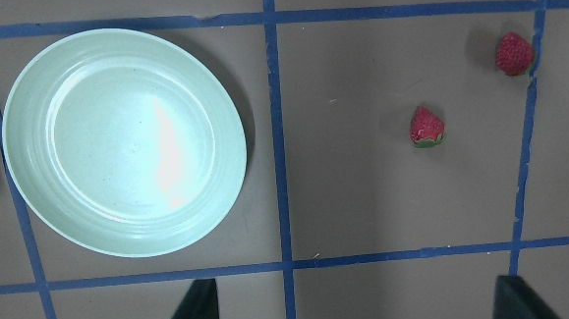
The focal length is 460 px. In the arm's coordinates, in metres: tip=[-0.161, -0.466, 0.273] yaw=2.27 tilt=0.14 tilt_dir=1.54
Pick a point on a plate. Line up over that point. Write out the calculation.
Plate: pixel (123, 136)
Spot straight below the gripper: (308, 128)
Error right in the picture ≈ -0.164 m
Error up in the picture ≈ 0.001 m
Picture right, in the arm's axes = (cos(yaw), sin(yaw)) = (cos(2.27), sin(2.27)) = (-0.644, 0.765)
Picture up, in the arm's axes = (-sin(yaw), cos(yaw)) = (-0.765, -0.644)
Move = error right × picture right + error up × picture up = -0.164 × (-0.644, 0.765) + 0.001 × (-0.765, -0.644) = (0.105, -0.126) m
Goal = tip + move = (-0.161, -0.466) + (0.105, -0.126) = (-0.056, -0.592) m
Length of the move = √(0.105² + (-0.126)²) = 0.164 m
Lined up before moving (within 0.02 m)? 0.164 ≥ 0.02, so no
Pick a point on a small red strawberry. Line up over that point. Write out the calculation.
Small red strawberry: pixel (514, 54)
Spot straight below the gripper: (308, 128)
Error right in the picture ≈ 0.176 m
Error up in the picture ≈ 0.062 m
Picture right, in the arm's axes = (cos(yaw), sin(yaw)) = (cos(2.27), sin(2.27)) = (-0.644, 0.765)
Picture up, in the arm's axes = (-sin(yaw), cos(yaw)) = (-0.765, -0.644)
Move = error right × picture right + error up × picture up = 0.176 × (-0.644, 0.765) + 0.062 × (-0.765, -0.644) = (-0.161, 0.095) m
Goal = tip + move = (-0.161, -0.466) + (-0.161, 0.095) = (-0.322, -0.371) m
Length of the move = √((-0.161)² + 0.095²) = 0.187 m
Lined up before moving (within 0.02 m)? 0.187 ≥ 0.02, so no
